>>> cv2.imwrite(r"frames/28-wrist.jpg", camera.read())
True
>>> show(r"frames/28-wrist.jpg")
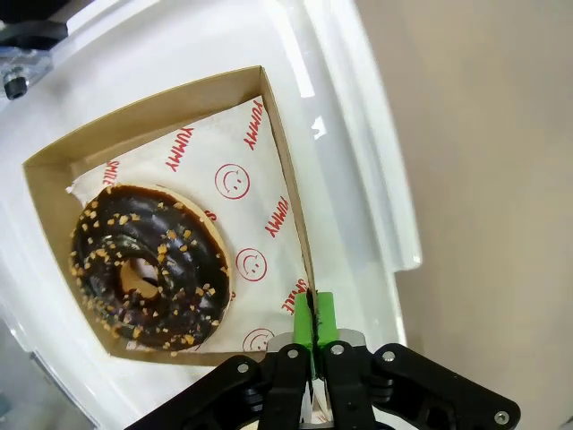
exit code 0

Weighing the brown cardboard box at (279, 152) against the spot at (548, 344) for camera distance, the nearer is the brown cardboard box at (279, 152).
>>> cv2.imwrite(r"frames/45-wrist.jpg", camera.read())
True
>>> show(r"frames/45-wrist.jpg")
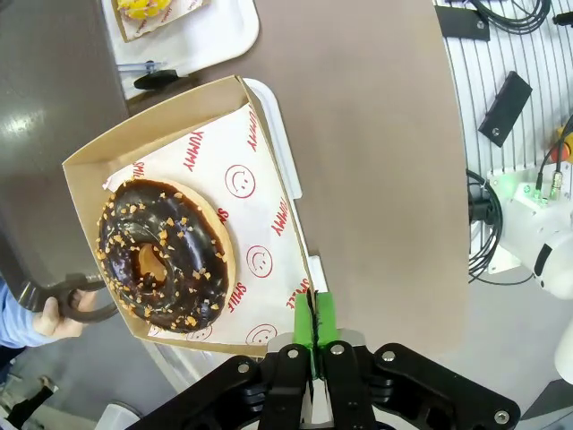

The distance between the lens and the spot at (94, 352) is 183.5cm.
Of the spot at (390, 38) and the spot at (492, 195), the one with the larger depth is the spot at (492, 195).
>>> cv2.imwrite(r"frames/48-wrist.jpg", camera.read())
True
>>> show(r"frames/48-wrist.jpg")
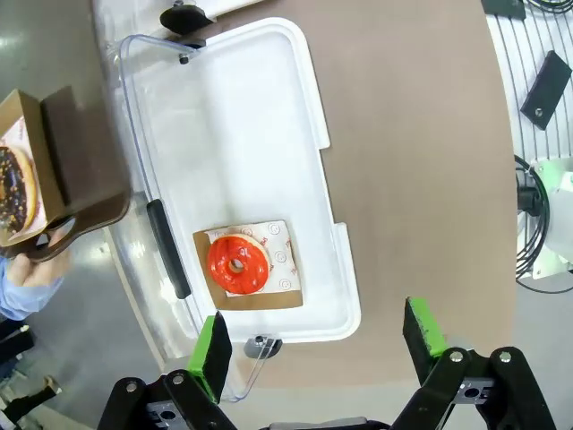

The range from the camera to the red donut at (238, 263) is 42.8cm.
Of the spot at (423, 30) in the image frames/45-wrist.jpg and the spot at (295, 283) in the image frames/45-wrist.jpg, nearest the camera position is the spot at (295, 283) in the image frames/45-wrist.jpg.
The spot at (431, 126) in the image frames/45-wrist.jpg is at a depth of 44.0cm.
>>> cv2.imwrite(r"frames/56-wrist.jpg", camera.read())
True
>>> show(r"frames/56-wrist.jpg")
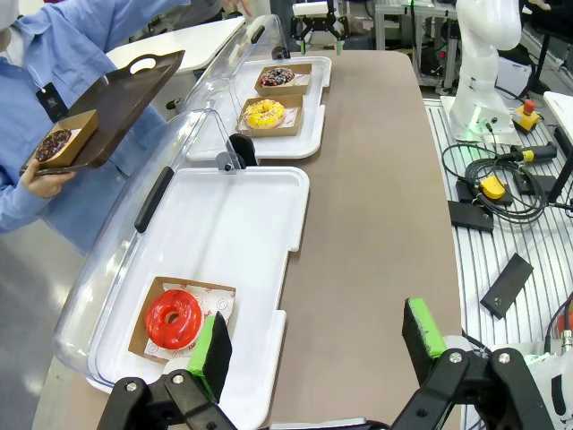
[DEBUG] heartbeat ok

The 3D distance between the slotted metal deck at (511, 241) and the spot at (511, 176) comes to 21.7cm.
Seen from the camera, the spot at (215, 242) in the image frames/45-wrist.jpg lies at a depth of 15.2cm.
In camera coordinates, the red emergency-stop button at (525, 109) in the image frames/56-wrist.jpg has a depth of 81.2cm.
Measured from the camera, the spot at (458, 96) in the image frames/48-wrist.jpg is 35.0cm away.
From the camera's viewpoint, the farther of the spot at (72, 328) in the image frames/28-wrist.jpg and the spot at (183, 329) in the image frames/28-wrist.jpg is the spot at (72, 328) in the image frames/28-wrist.jpg.
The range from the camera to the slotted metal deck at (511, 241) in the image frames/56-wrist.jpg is 67.7cm.
